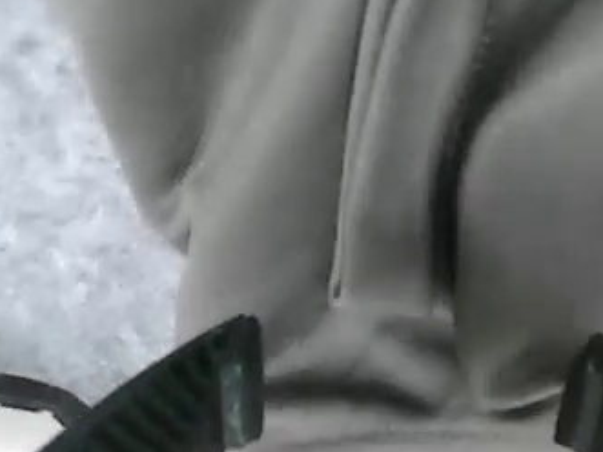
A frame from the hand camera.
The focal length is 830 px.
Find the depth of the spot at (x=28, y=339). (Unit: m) 0.222 m from the camera.
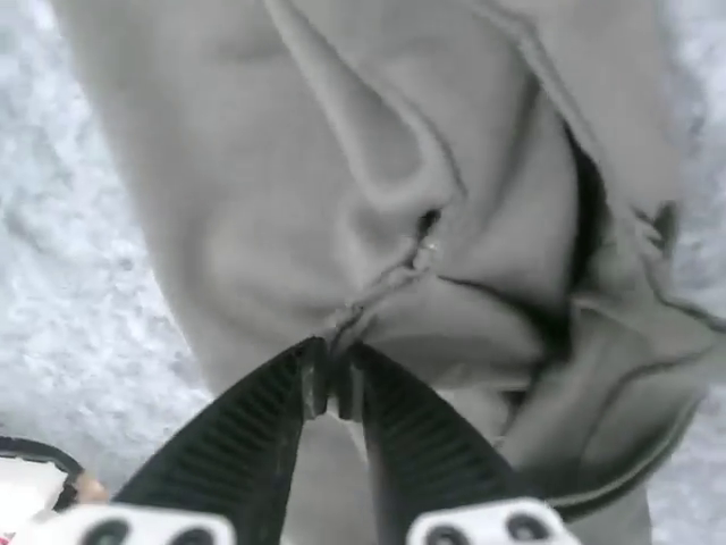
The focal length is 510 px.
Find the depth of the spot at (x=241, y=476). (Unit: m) 0.086 m from the camera.
